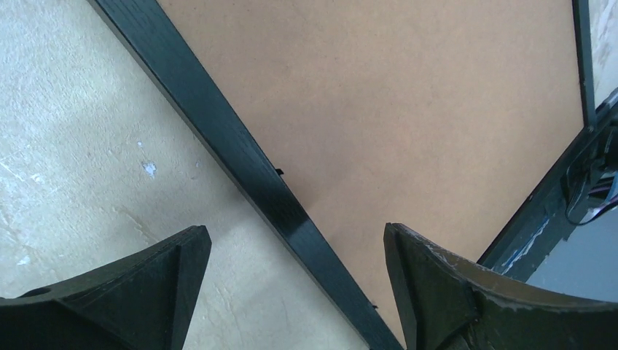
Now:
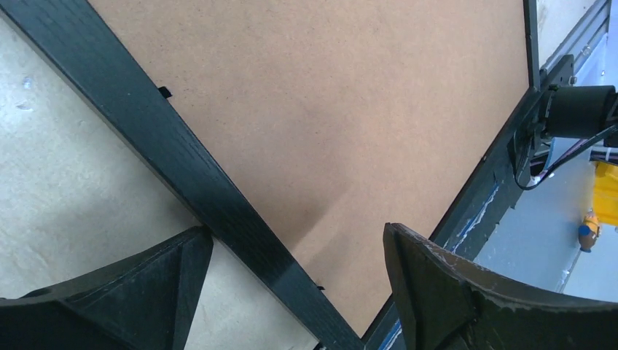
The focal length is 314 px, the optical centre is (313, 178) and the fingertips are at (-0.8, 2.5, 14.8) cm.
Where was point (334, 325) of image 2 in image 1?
[384, 338]
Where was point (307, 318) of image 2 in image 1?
[363, 329]
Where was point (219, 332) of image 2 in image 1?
[296, 332]
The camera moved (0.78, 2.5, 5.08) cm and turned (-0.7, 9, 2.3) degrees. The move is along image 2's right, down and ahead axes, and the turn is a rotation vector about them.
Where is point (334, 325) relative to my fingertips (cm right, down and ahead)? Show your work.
Match in image 1: (384, 338)
Lens distortion: small
Corrected for the turn = (384, 338) rotated by (0.7, -9, -2.3) degrees = (339, 328)
Disparity in x = 339 − 334 = 5 px, too small to triangulate
Estimated depth ≈ 18.7 cm
Right of the camera = (x − centre x) × depth / focal length = (334 − 313) × 18.7 / 314 = 1.3 cm
Down from the camera = (y − centre y) × depth / focal length = (325 − 178) × 18.7 / 314 = 8.8 cm
Offset = (right, down, depth) − fingertips = (1.3, 8.8, 18.7) − (-0.8, 2.5, 14.8) = (2.1, 6.3, 3.9) cm
Between the fingers? no
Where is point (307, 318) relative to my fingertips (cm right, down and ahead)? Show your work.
Match in image 1: (363, 329)
Lens distortion: small
Corrected for the turn = (363, 329) rotated by (0.7, -9, -2.3) degrees = (319, 321)
Disparity in x = 319 − 307 = 12 px
Pixels from centre = 319 − 313 = 6 px
Depth = (focal length × move right − pixels from centre × move ahead) / disparity = (314 × 0.78 − 6 × 5.08) / 12 = (244.92 − 30.48) / 12 = 214.44 / 12 = 17.9 cm
Right of the camera = (x − centre x) × depth / focal length = (307 − 313) × 17.9 / 314 = -0.3 cm
Down from the camera = (y − centre y) × depth / focal length = (318 − 178) × 17.9 / 314 = 8.0 cm
Offset = (right, down, depth) − fingertips = (-0.3, 8.0, 17.9) − (-0.8, 2.5, 14.8) = (0.5, 5.5, 3.1) cm
Between the fingers? no
